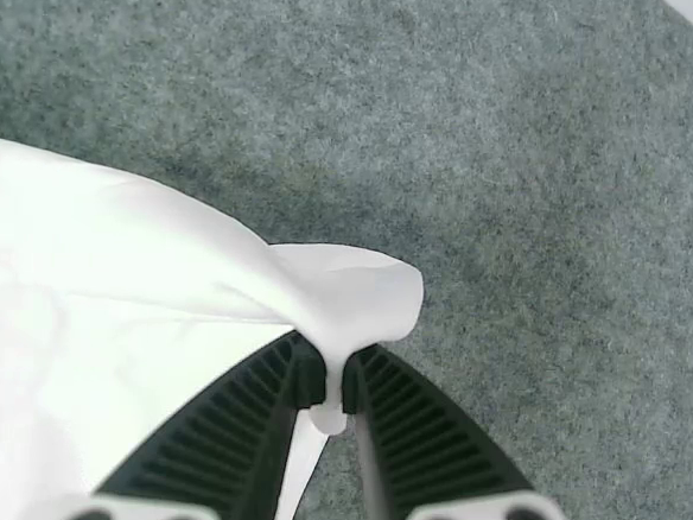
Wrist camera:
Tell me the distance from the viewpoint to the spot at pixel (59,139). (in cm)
21.1 cm.
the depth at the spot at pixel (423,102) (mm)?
241 mm.
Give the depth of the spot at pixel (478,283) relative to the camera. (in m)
0.250 m.
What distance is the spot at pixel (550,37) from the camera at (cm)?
25.3 cm.
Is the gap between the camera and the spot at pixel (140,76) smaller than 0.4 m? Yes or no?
Yes.
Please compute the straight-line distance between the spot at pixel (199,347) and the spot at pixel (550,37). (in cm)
21.3 cm.
